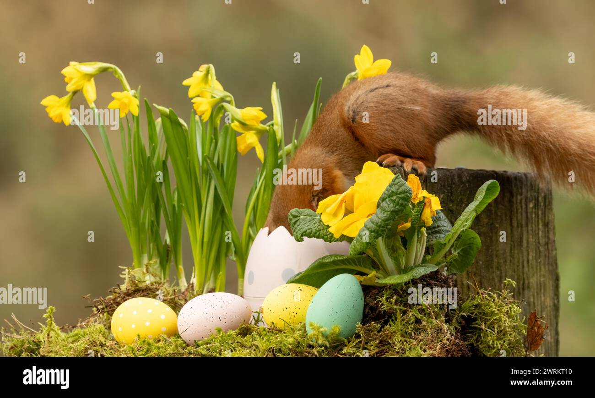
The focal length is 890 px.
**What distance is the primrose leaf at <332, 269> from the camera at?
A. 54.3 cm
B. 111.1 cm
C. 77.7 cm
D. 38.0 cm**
C

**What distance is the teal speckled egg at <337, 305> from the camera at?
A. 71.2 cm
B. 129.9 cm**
A

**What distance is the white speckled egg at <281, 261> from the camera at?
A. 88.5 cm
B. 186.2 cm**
A

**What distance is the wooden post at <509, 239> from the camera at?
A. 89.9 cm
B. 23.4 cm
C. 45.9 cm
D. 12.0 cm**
A

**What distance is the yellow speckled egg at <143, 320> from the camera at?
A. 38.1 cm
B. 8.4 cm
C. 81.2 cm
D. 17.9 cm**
C

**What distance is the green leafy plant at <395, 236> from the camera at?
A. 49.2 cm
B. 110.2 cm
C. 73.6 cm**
C

